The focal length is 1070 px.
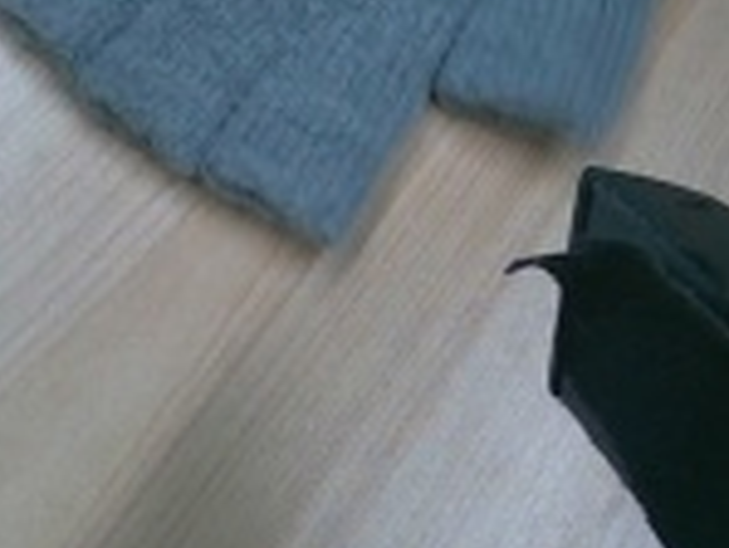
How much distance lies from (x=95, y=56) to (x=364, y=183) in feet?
0.15

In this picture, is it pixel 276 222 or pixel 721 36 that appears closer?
pixel 276 222

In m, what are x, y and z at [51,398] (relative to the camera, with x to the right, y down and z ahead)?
(-0.046, 0.018, 0.150)

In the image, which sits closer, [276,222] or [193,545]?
[193,545]

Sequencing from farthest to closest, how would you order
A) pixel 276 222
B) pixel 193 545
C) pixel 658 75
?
1. pixel 658 75
2. pixel 276 222
3. pixel 193 545

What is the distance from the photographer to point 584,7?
190 mm

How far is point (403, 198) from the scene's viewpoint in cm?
17.6

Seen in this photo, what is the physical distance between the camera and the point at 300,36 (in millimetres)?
173

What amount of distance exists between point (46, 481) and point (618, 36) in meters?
0.12

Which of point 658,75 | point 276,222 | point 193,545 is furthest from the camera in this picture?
point 658,75

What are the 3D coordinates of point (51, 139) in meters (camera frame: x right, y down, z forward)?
(-0.050, -0.022, 0.164)

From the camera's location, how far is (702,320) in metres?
0.09

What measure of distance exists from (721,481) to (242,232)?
0.10 metres

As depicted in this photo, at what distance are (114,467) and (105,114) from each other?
0.06 metres

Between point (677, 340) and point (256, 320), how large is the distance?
8.2 centimetres

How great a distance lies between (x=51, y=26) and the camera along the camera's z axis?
0.16 m

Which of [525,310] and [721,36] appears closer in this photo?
[525,310]

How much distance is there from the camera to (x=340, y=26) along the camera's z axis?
175mm

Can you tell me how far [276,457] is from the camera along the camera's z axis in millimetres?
156

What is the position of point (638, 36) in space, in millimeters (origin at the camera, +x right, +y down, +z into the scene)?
(45, -40, 191)

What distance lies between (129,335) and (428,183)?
5.5 centimetres

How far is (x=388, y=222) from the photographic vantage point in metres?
0.17

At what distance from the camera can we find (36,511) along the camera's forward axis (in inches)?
5.68
